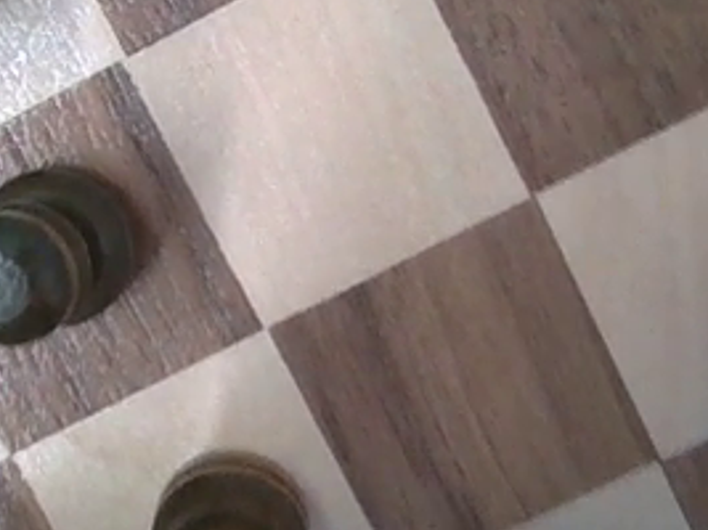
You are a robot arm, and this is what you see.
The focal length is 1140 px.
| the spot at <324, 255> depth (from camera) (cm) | 11.5 |
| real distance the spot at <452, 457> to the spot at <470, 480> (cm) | 0.3 |
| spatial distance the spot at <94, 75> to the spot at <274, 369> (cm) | 3.5 |
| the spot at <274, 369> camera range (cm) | 11.7 |
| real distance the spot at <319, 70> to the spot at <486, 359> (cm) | 3.4 |
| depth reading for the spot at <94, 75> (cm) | 11.1 |
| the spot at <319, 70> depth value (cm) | 11.2 |
